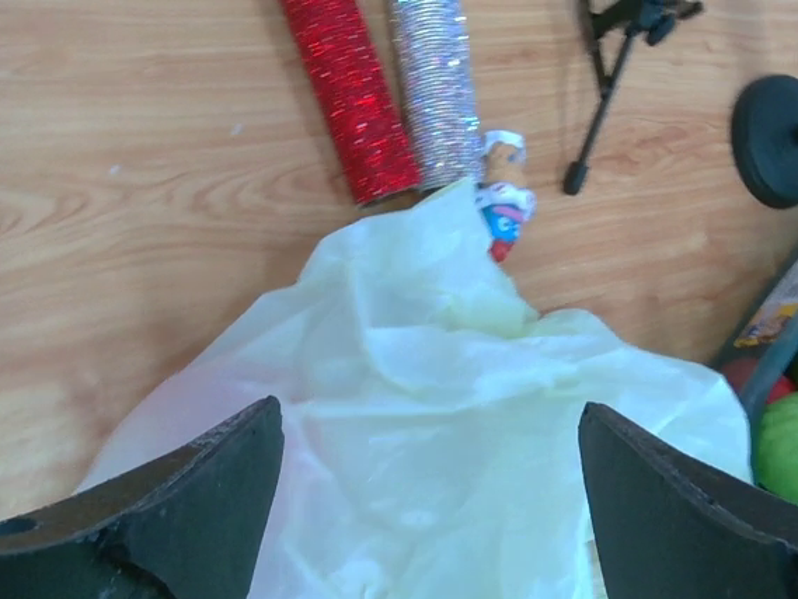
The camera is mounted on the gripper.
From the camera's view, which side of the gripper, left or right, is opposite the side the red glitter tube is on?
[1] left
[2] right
[2] right
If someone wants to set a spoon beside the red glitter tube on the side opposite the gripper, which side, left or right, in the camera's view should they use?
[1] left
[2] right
[1] left
